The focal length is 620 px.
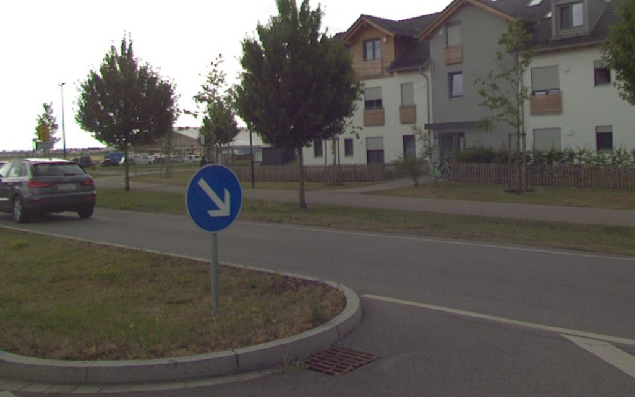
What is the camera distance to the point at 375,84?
3596 centimetres

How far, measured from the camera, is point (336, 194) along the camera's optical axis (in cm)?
2520

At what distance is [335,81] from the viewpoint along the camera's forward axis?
19210mm

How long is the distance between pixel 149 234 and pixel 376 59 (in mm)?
25476

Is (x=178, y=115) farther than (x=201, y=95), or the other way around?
(x=201, y=95)

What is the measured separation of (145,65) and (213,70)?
782 cm

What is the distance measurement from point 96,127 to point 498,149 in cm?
1764

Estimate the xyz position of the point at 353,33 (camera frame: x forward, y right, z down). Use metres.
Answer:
(36.32, 2.16, -9.63)

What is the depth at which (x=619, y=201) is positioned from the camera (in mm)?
19369

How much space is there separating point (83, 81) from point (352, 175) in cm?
1369

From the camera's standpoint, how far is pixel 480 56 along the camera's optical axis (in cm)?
3081

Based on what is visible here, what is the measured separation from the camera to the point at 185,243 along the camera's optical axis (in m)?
11.2

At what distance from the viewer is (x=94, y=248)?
9.98m

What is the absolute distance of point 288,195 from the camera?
26130 millimetres

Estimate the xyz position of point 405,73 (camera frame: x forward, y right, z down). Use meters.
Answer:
(34.32, 5.00, -6.84)

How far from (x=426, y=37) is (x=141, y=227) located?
23.2 metres

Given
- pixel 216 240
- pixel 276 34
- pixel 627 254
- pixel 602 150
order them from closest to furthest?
pixel 627 254
pixel 216 240
pixel 276 34
pixel 602 150

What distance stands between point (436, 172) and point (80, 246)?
2136cm

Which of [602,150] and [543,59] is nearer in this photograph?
[602,150]

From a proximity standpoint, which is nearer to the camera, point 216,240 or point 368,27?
point 216,240

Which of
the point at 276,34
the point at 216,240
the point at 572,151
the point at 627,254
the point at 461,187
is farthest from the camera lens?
the point at 572,151

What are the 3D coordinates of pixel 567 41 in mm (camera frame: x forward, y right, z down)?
(27158, 11447, -6947)

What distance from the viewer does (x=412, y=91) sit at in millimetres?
34085
